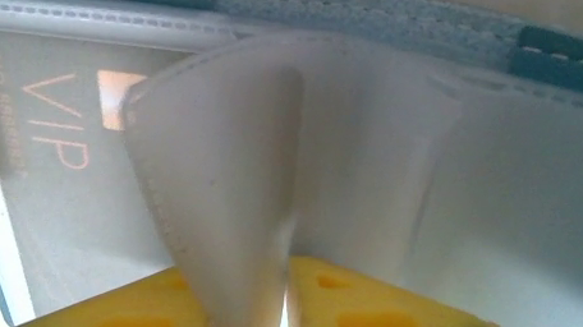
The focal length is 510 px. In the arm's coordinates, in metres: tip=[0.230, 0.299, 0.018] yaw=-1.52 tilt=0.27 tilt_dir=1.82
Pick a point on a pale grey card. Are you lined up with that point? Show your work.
Pale grey card: at (55, 141)
Spot straight below the gripper: (256, 279)
Error right in the image ≈ -0.039 m
Error up in the image ≈ 0.024 m
Image right, in the arm's axes = (cos(yaw), sin(yaw)) = (cos(-1.52), sin(-1.52)) = (0.051, -0.999)
Image up, in the arm's axes = (-sin(yaw), cos(yaw)) = (0.999, 0.051)
Move = error right × image right + error up × image up = -0.039 × (0.051, -0.999) + 0.024 × (0.999, 0.051) = (0.022, 0.040) m
Target = tip + move = (0.230, 0.299) + (0.022, 0.040) = (0.252, 0.339) m
Distance to move = √(0.022² + 0.040²) = 0.046 m
Lined up (within 0.02 m)? 0.046 ≥ 0.02, so no
